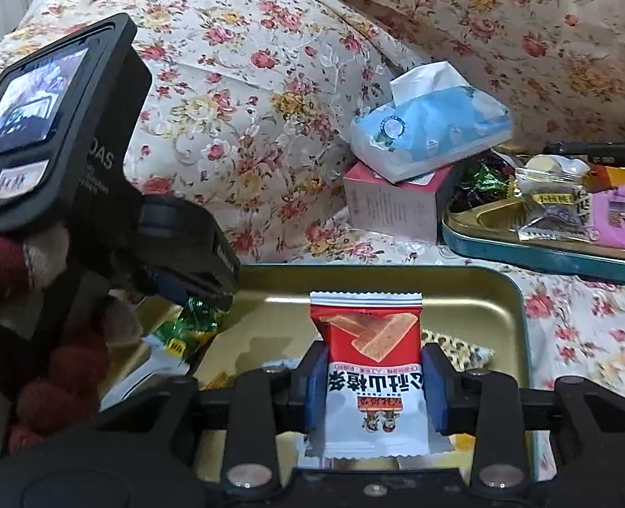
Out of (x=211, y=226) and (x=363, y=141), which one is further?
(x=363, y=141)

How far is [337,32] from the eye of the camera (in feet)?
1.46

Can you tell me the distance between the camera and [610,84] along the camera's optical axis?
1.124 feet

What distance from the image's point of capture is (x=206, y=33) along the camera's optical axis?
1.295 ft

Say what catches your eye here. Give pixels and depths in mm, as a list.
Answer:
- red packet (368, 366): 136 mm

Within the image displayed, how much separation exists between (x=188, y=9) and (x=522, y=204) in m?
0.40

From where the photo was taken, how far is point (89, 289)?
0.18 metres

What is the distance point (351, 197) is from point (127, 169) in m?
0.22

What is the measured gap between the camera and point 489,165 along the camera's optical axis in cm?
39.6

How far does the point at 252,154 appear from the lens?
0.38 m

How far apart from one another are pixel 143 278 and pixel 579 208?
1.126 ft

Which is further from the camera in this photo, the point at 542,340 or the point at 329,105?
the point at 329,105

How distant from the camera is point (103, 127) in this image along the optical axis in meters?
0.15

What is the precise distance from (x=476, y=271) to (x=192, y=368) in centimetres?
23.3

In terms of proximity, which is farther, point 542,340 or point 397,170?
point 397,170

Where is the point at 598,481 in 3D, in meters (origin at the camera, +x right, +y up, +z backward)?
(0.040, -0.034, -0.045)

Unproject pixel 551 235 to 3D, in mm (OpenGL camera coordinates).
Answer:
(195, 15, -314)

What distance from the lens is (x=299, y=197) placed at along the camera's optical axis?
1.463ft
